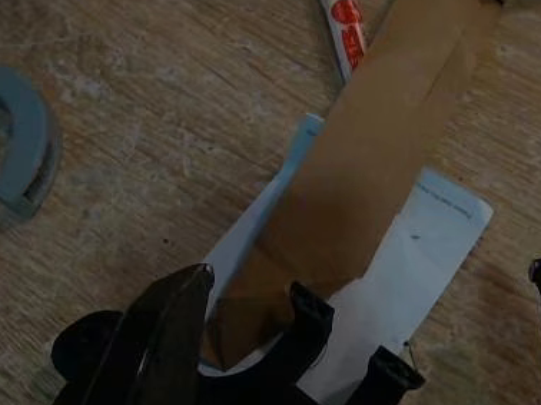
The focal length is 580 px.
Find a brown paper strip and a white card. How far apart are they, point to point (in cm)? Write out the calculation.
Brown paper strip: pixel (358, 162), depth ~ 13.9 cm
White card: pixel (422, 241), depth ~ 13.4 cm
Offset in the image plane ~ 2.4 cm
Depth offset = 13.9 - 13.4 = 0.5 cm
Straight-line distance = sqrt(offset in the image plane**2 + depth offset**2) = sqrt(2.4**2 + 0.5**2) = 2.5 cm
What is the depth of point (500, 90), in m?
0.158
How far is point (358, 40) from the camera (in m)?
0.162
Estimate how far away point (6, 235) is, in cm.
14.4
